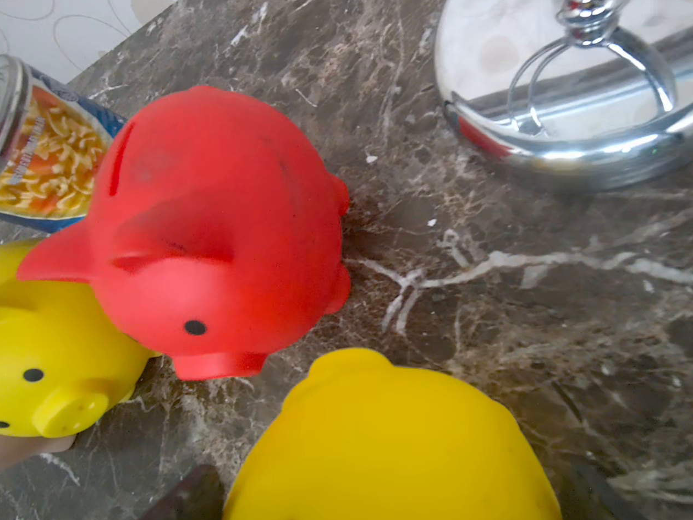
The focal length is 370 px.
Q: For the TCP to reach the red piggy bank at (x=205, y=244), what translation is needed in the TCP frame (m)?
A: left 0.062, then up 0.042, then forward 0.049
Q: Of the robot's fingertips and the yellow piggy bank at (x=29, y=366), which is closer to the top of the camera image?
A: the yellow piggy bank at (x=29, y=366)
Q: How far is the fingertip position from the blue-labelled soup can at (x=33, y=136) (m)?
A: 0.243
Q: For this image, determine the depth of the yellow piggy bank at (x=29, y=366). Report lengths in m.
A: 0.188
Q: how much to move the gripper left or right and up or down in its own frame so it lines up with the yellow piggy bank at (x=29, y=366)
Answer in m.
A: left 0.187, then down 0.036
